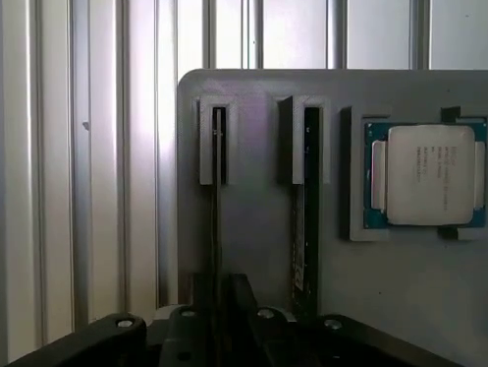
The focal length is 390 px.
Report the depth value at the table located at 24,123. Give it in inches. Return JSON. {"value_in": 7}
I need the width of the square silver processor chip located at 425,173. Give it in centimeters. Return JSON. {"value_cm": 4}
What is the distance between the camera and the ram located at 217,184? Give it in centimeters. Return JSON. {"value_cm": 15}
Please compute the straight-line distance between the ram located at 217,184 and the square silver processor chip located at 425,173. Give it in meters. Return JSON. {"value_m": 0.09}
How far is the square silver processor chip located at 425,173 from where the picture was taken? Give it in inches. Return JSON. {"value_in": 6}
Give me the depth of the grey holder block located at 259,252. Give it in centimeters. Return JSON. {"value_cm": 17}
